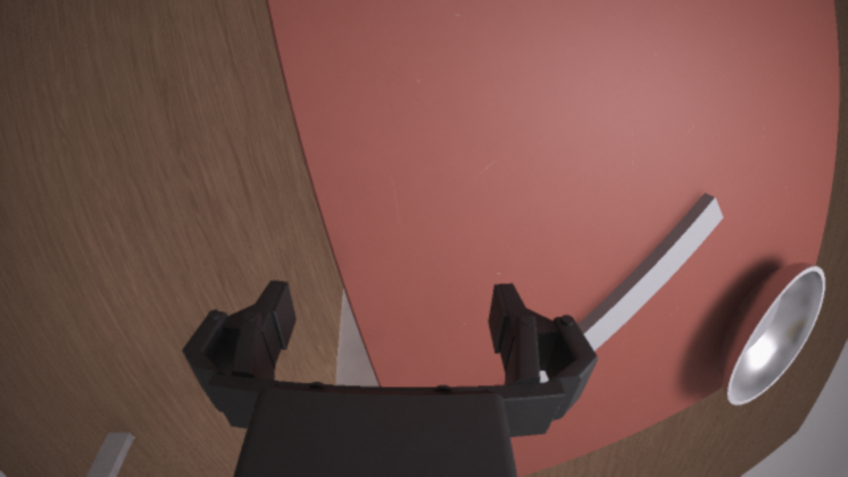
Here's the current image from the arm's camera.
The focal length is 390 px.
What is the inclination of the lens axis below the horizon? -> 66°
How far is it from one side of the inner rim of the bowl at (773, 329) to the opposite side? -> 162 mm
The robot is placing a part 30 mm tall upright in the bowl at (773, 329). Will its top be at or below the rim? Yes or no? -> Yes
